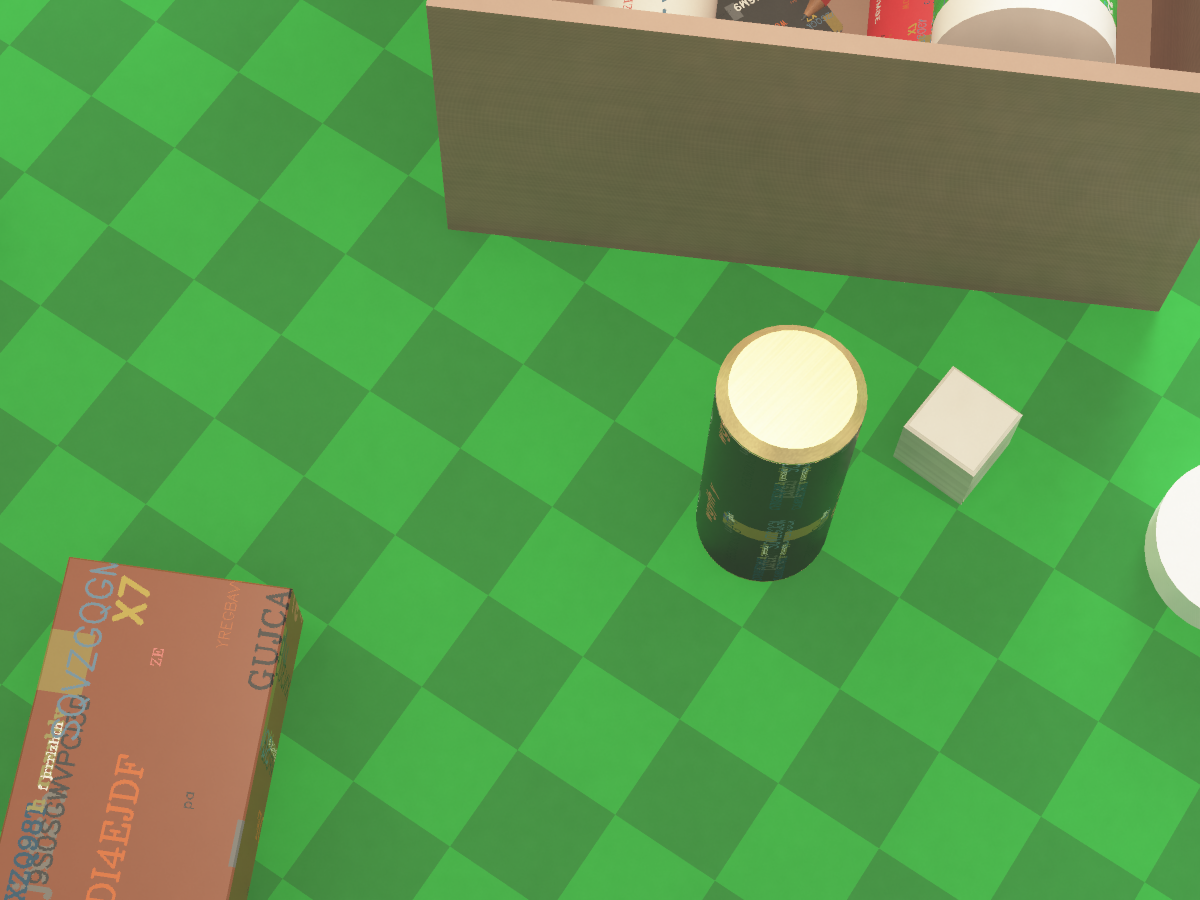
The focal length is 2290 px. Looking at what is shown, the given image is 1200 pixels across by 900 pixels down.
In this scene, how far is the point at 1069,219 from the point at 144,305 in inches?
14.88

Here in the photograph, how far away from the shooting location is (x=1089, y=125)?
831mm

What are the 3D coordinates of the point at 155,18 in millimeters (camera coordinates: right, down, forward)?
(-195, -189, 1005)

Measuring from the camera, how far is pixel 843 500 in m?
0.925

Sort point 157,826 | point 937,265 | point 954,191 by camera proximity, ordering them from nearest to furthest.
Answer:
point 157,826 → point 954,191 → point 937,265

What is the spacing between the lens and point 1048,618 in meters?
0.908

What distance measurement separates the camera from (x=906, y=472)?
93.0cm

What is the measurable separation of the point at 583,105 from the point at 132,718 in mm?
282

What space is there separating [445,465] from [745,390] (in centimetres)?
17.6

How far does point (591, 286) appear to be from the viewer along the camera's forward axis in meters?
0.960

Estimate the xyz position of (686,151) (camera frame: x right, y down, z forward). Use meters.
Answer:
(0.033, -0.115, 0.884)

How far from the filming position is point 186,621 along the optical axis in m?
0.859

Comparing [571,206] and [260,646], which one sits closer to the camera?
[260,646]

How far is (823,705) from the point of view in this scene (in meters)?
0.893

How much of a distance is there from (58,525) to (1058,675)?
40.0 cm

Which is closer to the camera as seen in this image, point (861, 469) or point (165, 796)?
point (165, 796)

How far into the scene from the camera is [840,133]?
85.7cm
